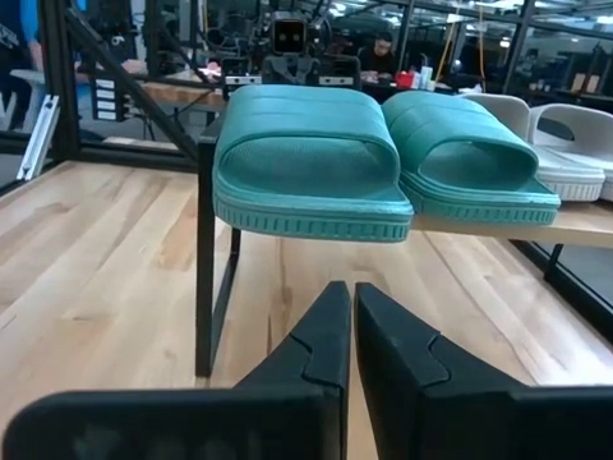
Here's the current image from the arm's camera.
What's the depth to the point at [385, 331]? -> It's roughly 7.7 cm from the lens.
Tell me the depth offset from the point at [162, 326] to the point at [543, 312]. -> Roughly 9.1 cm.
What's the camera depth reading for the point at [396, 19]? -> Looks like 448.4 cm.
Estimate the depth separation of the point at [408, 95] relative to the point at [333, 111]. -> Estimated 7.0 cm.
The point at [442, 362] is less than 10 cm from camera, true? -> yep
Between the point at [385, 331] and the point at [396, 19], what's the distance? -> roughly 507.4 cm
